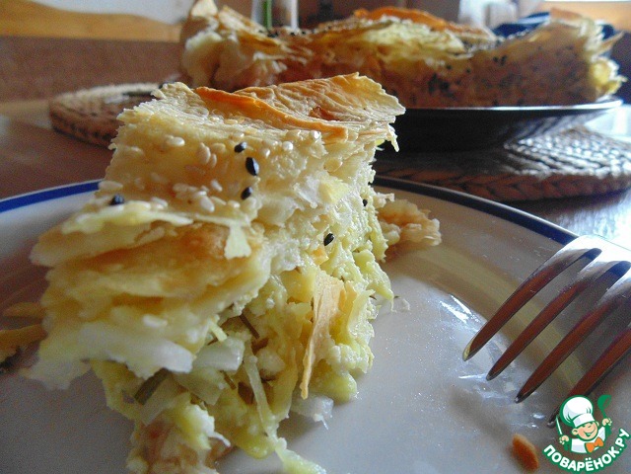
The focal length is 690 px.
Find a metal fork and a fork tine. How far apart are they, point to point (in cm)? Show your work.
Metal fork: pixel (557, 304), depth: about 14.0 cm
Fork tine: pixel (529, 290), depth: about 14.5 cm
Offset in the image plane: about 0.5 cm
Depth offset = 14.5 - 14.0 = 0.5 cm
Distance = sqrt(offset in the image plane^2 + depth offset^2) = sqrt(0.5^2 + 0.5^2) = 0.7 cm
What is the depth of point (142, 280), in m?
0.102
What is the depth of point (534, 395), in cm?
13.1
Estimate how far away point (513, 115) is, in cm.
21.7
